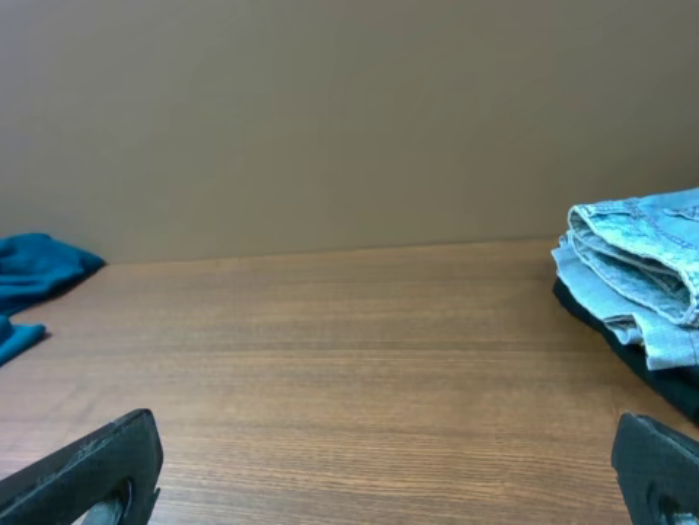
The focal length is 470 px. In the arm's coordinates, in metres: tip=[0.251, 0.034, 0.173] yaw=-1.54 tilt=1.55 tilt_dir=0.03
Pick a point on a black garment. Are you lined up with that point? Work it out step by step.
Black garment: at (693, 397)
Going straight down, the gripper lands: below the picture
Gap right in the picture: about 0.169 m
Gap up in the picture: about 0.165 m
Picture right, in the arm's axes = (cos(yaw), sin(yaw)) = (cos(-1.54), sin(-1.54)) = (0.031, -1.000)
Picture up, in the arm's axes = (-sin(yaw), cos(yaw)) = (1.000, 0.031)
Move = gap right * picture right + gap up * picture up = 0.169 * (0.031, -1.000) + 0.165 * (1.000, 0.031) = (0.170, -0.164) m
New position = tip + move = (0.251, 0.034) + (0.170, -0.164) = (0.421, -0.130) m
Distance to move = sqrt(0.170^2 + (-0.164)^2) = 0.236 m
Lined up (within 0.02 m)? 0.236 >= 0.02, so no
